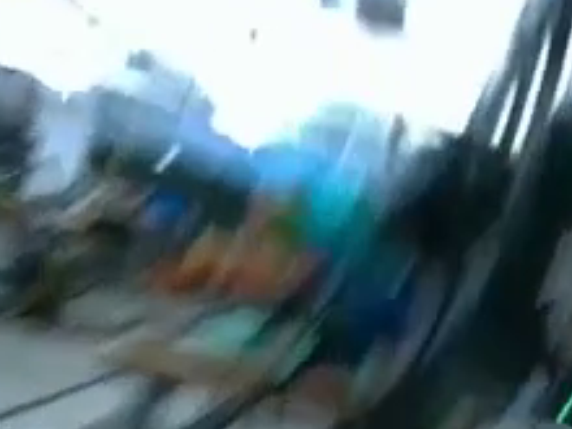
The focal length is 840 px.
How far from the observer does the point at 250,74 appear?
4936mm

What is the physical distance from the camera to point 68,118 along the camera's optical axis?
551.0 cm

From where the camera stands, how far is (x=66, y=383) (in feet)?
16.04

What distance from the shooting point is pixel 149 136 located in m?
5.24

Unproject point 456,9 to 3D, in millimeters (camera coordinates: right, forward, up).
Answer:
(843, 4175, 1001)

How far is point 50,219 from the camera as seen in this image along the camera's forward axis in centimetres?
563.8

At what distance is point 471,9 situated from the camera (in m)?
4.12

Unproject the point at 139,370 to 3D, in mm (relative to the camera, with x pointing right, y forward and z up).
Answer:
(-306, 1889, -340)

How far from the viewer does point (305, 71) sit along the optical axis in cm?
480.3

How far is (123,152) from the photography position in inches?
212.80

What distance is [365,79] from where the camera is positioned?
183.05 inches

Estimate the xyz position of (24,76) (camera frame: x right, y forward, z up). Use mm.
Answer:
(-1473, 5468, 780)
